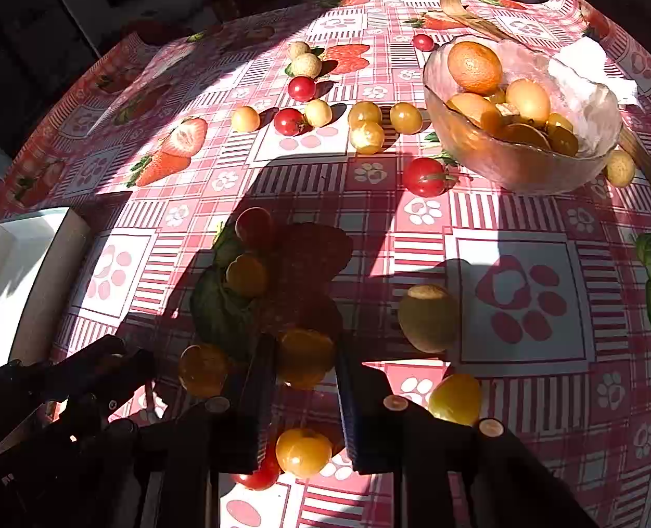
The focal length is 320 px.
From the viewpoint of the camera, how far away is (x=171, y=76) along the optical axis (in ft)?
1.18

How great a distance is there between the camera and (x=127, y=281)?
18.3 centimetres

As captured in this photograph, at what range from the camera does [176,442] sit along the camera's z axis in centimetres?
5.9

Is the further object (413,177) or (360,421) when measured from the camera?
(413,177)

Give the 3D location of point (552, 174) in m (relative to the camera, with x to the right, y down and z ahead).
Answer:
(0.109, -0.042, 0.120)

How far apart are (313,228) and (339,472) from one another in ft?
0.40

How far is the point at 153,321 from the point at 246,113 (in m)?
0.16

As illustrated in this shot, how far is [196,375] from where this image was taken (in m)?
0.12

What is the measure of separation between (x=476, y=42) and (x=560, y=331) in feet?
0.57

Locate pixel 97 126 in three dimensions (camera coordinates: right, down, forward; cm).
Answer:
(-33.2, -20.4, 35.0)

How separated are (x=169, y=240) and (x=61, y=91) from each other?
1917 mm

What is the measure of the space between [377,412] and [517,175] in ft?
0.41

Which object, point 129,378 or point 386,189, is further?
point 386,189

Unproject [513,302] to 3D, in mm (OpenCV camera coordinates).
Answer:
(88, 18, 129)

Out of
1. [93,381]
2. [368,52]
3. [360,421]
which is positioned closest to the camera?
[360,421]

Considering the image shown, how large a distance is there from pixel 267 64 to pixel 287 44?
5.6 cm

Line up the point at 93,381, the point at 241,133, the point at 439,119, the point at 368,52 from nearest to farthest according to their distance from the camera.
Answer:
the point at 93,381, the point at 439,119, the point at 241,133, the point at 368,52

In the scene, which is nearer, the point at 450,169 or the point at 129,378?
the point at 129,378

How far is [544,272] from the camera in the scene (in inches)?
5.21

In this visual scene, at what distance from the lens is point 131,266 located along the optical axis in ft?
0.62

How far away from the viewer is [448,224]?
156 millimetres

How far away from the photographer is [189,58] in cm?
38.6

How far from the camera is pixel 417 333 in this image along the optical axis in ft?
0.38
